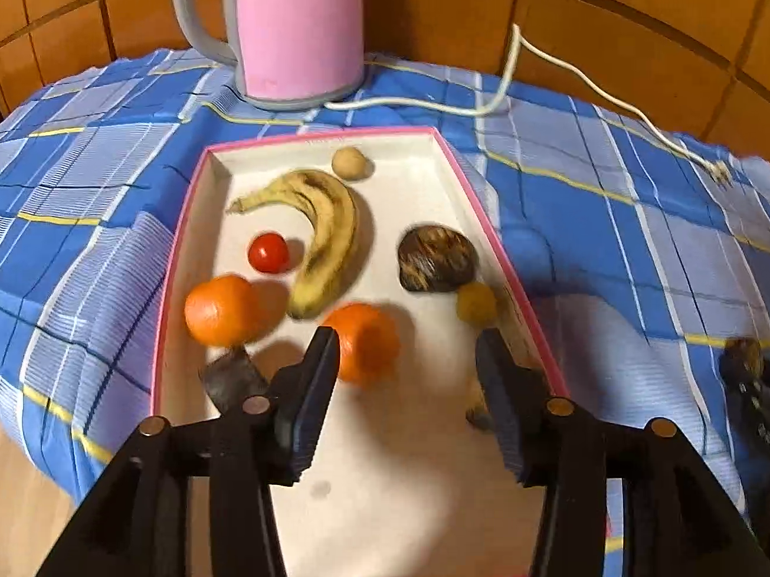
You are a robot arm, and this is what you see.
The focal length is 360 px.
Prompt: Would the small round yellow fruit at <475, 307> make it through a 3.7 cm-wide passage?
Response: yes

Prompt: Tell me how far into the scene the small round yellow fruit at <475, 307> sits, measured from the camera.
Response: 19 cm

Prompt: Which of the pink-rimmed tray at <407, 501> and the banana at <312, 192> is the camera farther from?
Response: the banana

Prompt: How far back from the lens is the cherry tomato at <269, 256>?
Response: 20 cm

